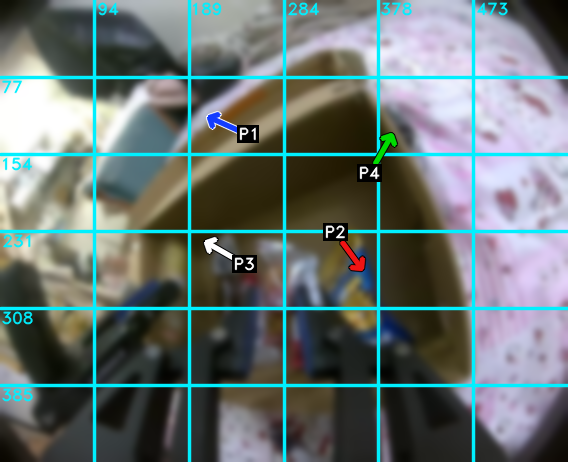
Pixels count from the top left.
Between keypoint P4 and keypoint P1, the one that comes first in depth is keypoint P4.
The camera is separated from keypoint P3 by 30.5 centimetres.
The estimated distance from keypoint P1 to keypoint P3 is 53.3 centimetres.
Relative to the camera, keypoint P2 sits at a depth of 14.5 centimetres.
